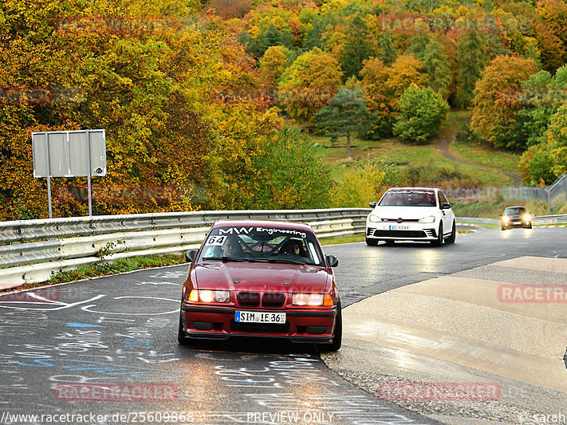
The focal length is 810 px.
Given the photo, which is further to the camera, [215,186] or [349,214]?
[215,186]

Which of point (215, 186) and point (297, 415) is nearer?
point (297, 415)

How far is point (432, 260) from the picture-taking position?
18.5 metres

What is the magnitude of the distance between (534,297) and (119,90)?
23.6 meters

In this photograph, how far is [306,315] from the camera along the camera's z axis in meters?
7.97

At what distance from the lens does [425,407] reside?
20.6 ft

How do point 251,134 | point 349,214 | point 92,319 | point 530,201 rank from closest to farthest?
point 92,319, point 349,214, point 251,134, point 530,201

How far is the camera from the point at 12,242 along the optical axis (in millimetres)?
12731

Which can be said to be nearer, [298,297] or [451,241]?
[298,297]

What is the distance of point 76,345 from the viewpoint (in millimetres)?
8103

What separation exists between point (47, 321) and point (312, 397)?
4352 mm

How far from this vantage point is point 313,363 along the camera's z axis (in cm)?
784

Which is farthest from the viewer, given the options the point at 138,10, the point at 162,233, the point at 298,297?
the point at 138,10

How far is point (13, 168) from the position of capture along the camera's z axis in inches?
1142

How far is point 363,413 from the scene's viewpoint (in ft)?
19.4

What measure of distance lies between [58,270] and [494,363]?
7.84 meters

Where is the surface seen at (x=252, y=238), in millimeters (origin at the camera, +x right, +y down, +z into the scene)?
(-361, 296, 9417)

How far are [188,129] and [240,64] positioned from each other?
19261 mm

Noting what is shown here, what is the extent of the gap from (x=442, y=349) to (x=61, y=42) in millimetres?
25381

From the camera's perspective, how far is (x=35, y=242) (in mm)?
13136

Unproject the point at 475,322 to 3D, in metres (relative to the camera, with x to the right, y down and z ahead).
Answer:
(2.58, 1.48, 10.86)

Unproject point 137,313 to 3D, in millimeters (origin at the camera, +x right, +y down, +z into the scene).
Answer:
(-1866, 1295, 10383)

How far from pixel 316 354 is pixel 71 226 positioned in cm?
756
